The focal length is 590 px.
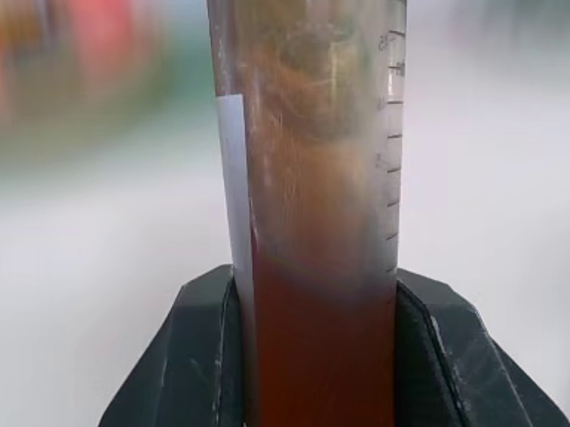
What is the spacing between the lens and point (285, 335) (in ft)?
0.25

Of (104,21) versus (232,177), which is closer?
(232,177)

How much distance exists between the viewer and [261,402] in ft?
0.27

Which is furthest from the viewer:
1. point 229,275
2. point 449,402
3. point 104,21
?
point 104,21

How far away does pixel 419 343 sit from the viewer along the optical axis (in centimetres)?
7.4

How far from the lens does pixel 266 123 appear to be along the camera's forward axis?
2.80 inches

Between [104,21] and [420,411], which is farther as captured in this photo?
[104,21]

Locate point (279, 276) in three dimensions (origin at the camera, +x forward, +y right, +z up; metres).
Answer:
(0.075, -0.001, -0.008)

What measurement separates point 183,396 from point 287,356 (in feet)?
0.06

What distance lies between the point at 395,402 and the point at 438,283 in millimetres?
19

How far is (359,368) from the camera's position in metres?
0.08

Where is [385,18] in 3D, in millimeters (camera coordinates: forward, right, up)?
(72, 12, 23)

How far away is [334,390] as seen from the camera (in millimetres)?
78

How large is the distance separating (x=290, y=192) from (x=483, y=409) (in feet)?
0.11

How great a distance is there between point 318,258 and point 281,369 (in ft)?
0.05

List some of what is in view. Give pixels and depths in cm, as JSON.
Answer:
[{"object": "brown-liquid test tube", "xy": [319, 323], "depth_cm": 7.5}]

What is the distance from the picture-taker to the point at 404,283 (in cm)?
8.3

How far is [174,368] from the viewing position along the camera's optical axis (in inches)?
2.55
